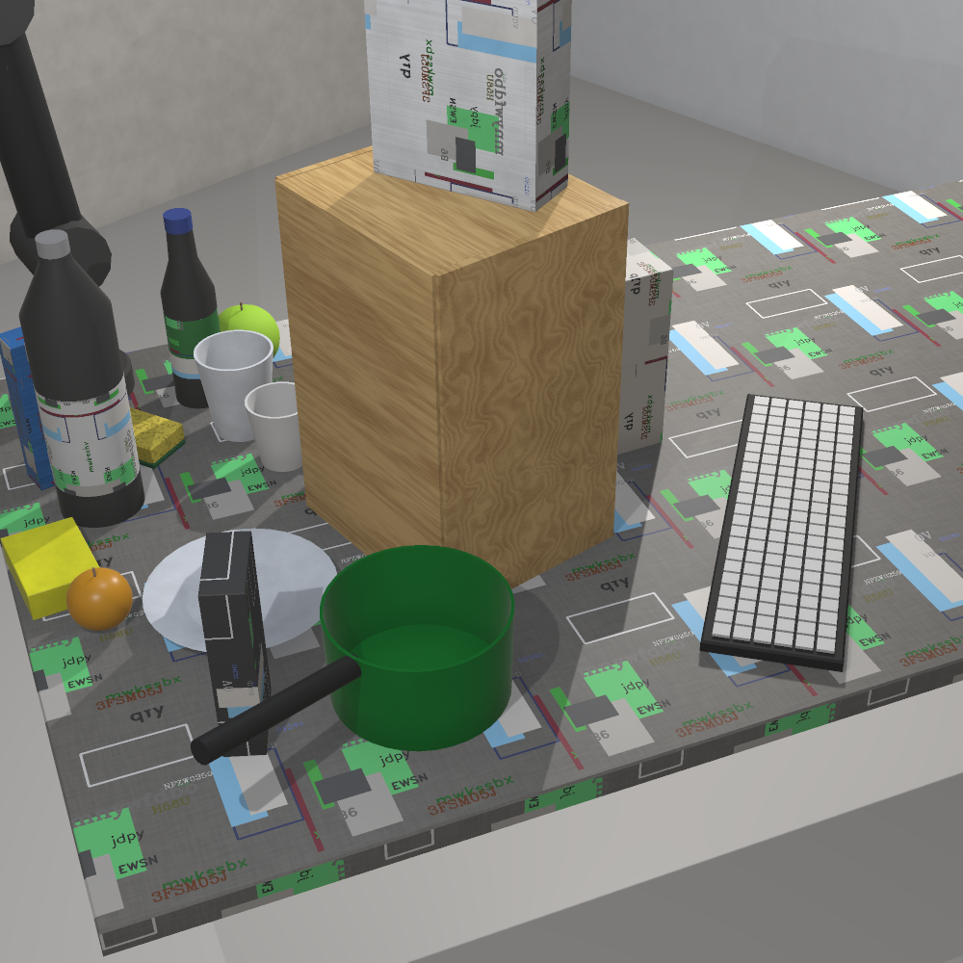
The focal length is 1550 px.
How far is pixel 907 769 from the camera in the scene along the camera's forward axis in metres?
2.554

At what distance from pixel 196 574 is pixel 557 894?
1.063m

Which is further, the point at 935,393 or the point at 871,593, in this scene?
the point at 935,393

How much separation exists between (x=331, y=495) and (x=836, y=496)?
0.519 m

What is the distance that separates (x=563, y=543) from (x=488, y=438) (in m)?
0.190

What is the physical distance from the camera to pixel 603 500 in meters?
1.541

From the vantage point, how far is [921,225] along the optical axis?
2.133 metres

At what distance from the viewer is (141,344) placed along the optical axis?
12.127 ft

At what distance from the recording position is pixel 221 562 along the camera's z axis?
126.2 centimetres

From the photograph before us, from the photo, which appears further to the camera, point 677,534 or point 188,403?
point 188,403

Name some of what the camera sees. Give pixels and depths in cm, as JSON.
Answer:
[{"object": "cup", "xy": [235, 382], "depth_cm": 166.8}]

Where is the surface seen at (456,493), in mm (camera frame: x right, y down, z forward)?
(-22, 11, 1397)

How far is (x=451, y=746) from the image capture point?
1.342 meters

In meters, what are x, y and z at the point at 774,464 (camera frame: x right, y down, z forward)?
(0.312, -0.018, 1.650)

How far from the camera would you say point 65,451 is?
5.081ft

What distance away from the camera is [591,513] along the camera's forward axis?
1540 millimetres

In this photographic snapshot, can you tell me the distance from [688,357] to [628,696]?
59.2 centimetres

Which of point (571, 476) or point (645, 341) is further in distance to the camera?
point (645, 341)
